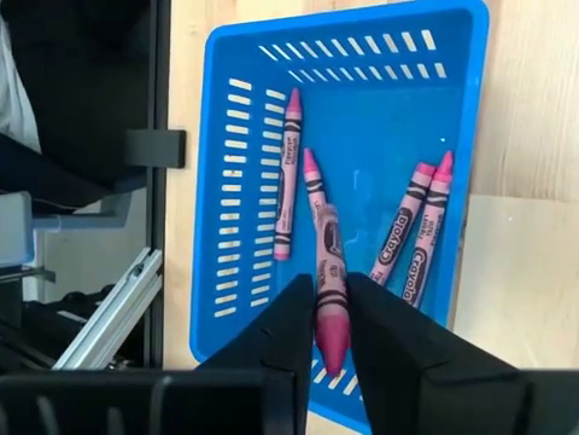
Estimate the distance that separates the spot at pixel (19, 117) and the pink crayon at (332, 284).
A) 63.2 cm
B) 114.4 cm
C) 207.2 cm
A

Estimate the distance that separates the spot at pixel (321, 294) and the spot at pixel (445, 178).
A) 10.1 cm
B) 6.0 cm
A

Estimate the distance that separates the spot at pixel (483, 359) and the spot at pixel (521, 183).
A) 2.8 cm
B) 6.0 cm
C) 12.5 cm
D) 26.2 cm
C

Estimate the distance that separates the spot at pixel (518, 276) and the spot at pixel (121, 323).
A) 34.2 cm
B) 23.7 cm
B

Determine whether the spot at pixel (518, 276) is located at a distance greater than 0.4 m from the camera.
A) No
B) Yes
A

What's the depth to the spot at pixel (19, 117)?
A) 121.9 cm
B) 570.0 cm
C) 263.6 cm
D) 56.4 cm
D

